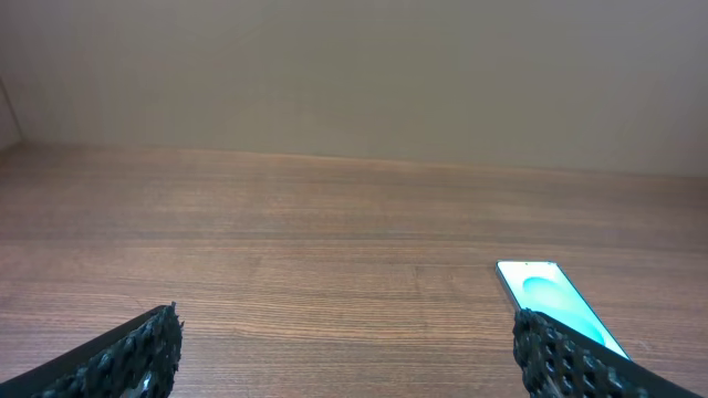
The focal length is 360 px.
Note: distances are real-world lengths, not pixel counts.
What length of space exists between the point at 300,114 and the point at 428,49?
22.7 centimetres

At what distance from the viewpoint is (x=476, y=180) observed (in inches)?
22.82

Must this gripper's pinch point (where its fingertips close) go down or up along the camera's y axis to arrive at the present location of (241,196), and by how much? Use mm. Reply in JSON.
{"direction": "up", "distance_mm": 39}

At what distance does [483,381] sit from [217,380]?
0.200m

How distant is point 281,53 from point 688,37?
2.035 ft

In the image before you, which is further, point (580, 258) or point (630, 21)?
point (630, 21)

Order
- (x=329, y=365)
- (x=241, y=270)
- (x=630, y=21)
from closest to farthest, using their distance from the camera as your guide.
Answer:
1. (x=329, y=365)
2. (x=241, y=270)
3. (x=630, y=21)

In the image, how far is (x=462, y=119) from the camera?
23.74 inches

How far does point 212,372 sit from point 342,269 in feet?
0.505

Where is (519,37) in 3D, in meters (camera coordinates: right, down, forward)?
(0.248, -0.246, 0.538)

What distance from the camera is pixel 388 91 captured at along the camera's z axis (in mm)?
578

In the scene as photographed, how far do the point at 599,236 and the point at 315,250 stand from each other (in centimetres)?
36.6

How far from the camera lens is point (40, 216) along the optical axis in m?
0.425

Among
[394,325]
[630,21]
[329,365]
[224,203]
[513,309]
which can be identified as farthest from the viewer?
[630,21]

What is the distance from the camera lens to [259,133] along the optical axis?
0.610 metres

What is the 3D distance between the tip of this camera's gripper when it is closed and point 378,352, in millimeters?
216

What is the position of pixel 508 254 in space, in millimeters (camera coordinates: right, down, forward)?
(177, 64, 414)

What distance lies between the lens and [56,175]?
514mm

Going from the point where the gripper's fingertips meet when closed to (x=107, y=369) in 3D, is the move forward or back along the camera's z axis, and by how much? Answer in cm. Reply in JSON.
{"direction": "back", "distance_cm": 2.6}

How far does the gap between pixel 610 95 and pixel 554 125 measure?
9.4 cm

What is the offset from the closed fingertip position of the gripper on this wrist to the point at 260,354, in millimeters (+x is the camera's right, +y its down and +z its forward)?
(-74, 88, 186)

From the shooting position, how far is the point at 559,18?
20.68 inches

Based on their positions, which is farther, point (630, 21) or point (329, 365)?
point (630, 21)

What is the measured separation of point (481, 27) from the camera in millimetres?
530

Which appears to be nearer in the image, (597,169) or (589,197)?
(589,197)

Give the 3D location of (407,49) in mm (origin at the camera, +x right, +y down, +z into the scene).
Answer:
(80, -230, 545)

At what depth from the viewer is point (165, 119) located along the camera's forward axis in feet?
1.960
